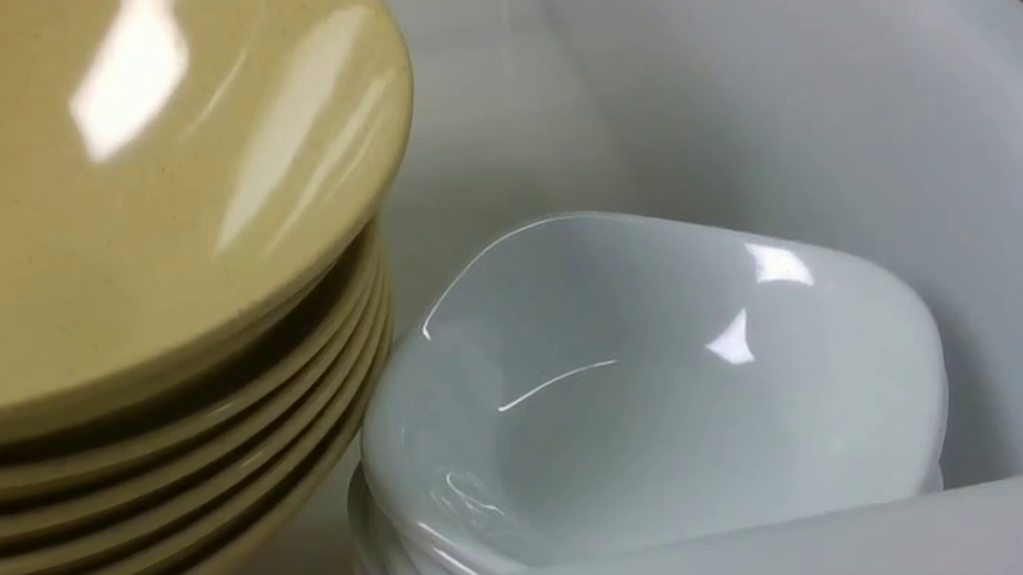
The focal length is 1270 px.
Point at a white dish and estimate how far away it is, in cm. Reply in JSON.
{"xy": [666, 377], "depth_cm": 32.8}
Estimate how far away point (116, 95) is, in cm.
37.0
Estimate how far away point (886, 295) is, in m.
0.305
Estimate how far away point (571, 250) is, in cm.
34.3
